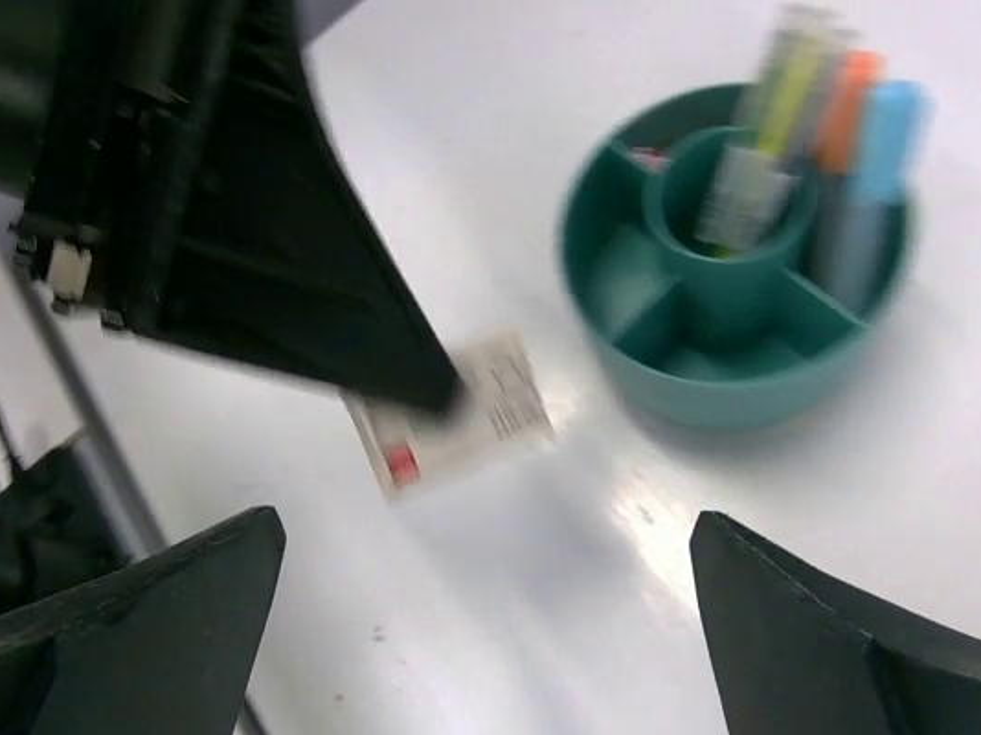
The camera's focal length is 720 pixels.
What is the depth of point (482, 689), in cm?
37.7
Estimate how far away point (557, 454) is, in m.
0.40
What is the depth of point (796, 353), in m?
0.35
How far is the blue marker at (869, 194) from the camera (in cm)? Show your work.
Physical size ≈ 2.4 cm
Opposite edges: (844, 188), (901, 202)
Size in the image = √((901 - 844)² + (202 - 188)²) = 59 px
Depth = focal length × physical size / size in the image = 720 × 2.4 / 59 = 29.3 cm
